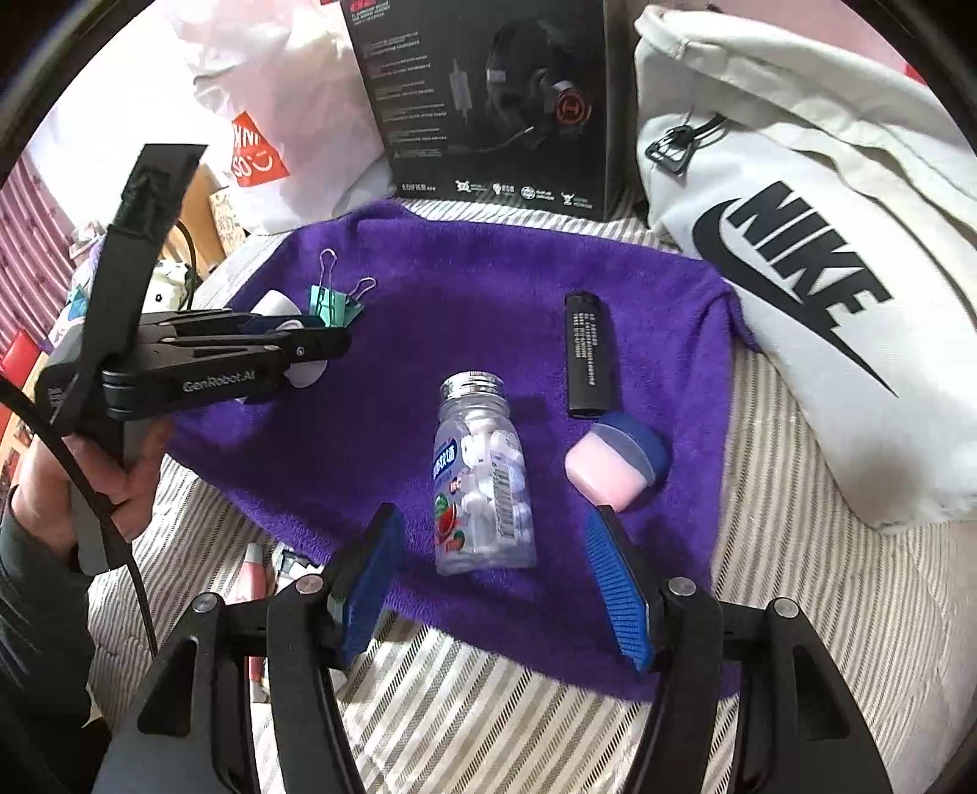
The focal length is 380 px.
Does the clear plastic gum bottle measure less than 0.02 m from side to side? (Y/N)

N.

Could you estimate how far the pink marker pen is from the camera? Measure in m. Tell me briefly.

The depth is 0.148 m.

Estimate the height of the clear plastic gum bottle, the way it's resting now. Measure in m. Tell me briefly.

I'd say 0.040 m.

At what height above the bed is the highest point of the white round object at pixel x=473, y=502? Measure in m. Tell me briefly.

Its top is 0.039 m up.

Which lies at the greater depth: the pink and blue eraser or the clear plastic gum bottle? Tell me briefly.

I'd go with the pink and blue eraser.

